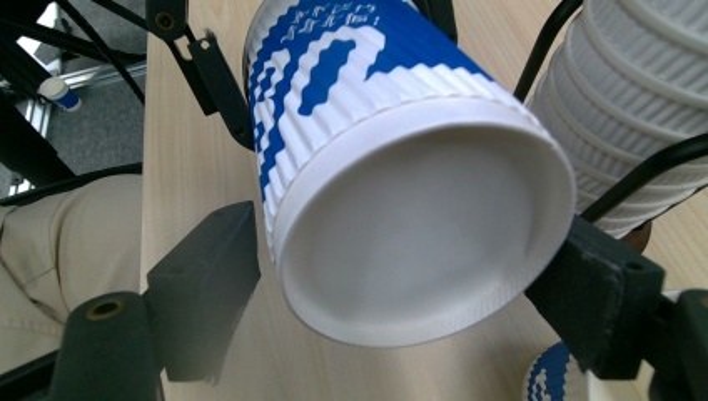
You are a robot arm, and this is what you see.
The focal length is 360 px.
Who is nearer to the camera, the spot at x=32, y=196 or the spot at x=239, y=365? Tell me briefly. The spot at x=239, y=365, by the look of it.
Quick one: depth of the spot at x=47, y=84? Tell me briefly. Somewhere near 46.2 inches.
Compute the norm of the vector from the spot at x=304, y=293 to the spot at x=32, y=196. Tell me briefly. Approximately 22.2 inches.
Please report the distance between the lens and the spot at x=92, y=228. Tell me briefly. 13.3 inches from the camera.
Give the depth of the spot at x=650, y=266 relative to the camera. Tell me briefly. The spot at x=650, y=266 sits about 2.6 inches away.
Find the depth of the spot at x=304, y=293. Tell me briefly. Depth: 2.8 inches.
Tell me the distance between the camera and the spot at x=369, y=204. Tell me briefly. Around 2.6 inches.
